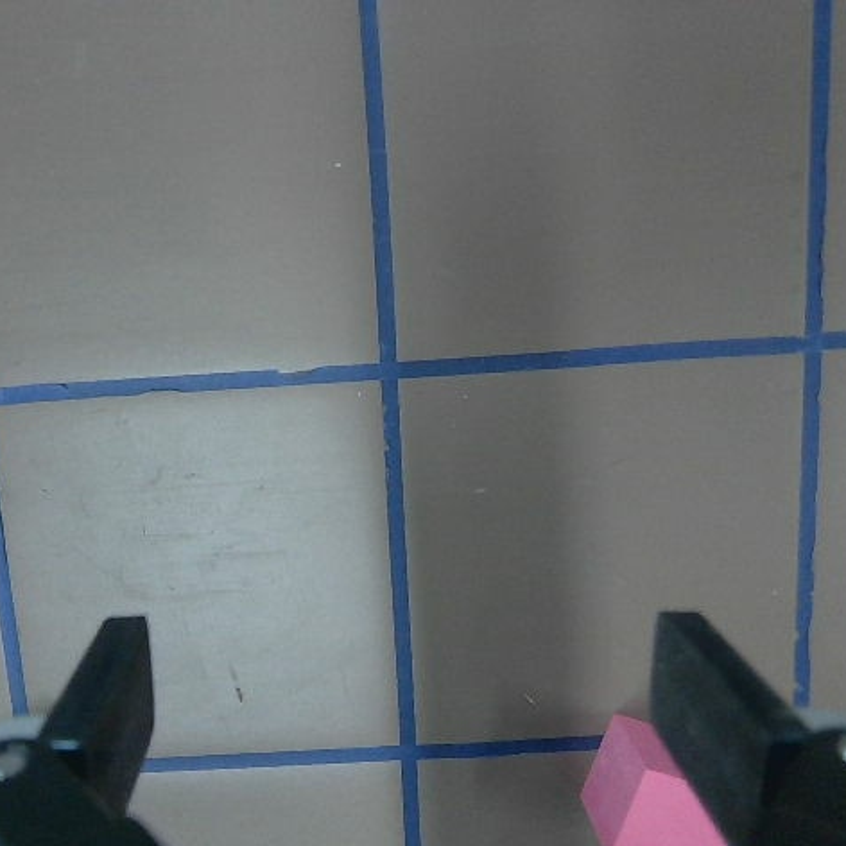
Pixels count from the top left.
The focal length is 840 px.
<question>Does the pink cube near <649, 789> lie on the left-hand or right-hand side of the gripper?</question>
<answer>right</answer>
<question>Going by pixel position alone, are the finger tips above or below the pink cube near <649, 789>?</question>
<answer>above</answer>
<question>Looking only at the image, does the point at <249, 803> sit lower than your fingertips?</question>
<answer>yes</answer>
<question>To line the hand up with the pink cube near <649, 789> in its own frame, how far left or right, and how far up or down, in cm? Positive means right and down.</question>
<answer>(14.8, 21.1)</answer>
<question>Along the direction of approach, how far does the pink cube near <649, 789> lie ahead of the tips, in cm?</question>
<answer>25.5</answer>
